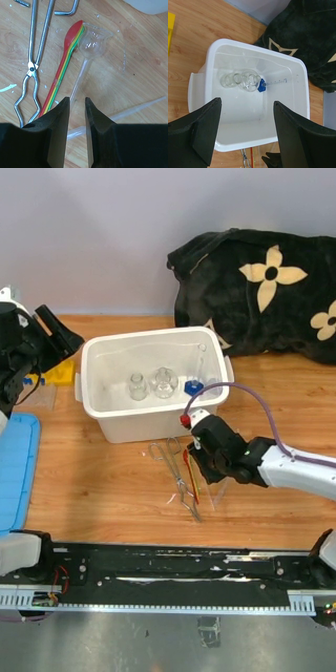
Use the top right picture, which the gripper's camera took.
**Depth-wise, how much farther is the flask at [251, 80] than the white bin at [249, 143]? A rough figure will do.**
around 164 millimetres

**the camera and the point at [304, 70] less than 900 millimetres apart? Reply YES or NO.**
YES

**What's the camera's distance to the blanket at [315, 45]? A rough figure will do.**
around 471 millimetres

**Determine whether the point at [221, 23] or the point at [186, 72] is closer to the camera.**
the point at [186, 72]

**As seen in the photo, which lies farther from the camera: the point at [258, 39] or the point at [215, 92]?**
the point at [258, 39]

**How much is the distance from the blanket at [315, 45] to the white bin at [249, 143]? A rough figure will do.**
around 386 millimetres

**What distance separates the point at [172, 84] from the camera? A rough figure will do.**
around 376 millimetres

